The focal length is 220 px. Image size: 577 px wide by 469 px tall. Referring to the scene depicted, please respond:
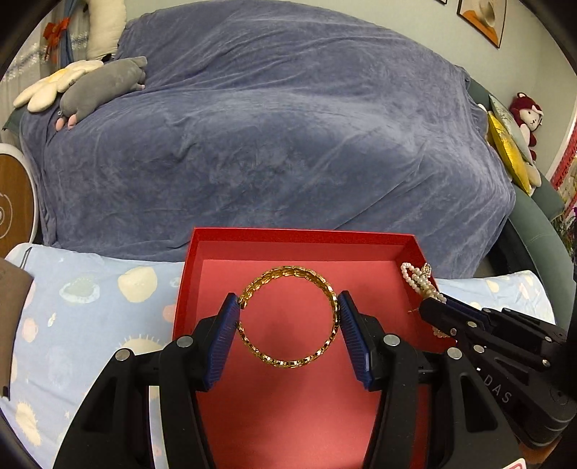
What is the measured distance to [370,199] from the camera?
620mm

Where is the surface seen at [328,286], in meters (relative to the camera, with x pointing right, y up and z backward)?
(0.023, -0.026, -0.129)

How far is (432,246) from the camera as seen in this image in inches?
27.92

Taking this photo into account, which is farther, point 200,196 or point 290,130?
point 200,196

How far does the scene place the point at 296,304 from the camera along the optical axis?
0.214 metres

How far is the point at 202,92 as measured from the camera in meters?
0.623

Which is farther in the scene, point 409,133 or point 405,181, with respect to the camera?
point 409,133

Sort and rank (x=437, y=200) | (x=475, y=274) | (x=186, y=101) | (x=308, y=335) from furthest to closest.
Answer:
(x=475, y=274) → (x=437, y=200) → (x=186, y=101) → (x=308, y=335)

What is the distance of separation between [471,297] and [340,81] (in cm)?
86.0

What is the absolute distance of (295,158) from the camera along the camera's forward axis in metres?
0.552

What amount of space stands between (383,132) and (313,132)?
23.8cm

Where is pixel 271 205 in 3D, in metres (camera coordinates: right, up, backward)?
(-0.052, 0.104, -0.622)

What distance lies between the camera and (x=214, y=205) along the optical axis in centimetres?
61.9

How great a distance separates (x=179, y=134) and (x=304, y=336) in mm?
568

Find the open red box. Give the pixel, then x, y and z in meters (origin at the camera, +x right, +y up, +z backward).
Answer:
[411,245], at (0.142, -0.004, -0.234)

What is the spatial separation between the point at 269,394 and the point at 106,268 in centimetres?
22.3

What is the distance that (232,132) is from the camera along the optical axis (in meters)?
0.504

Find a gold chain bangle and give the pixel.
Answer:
(289, 361)

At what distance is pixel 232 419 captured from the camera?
0.136m
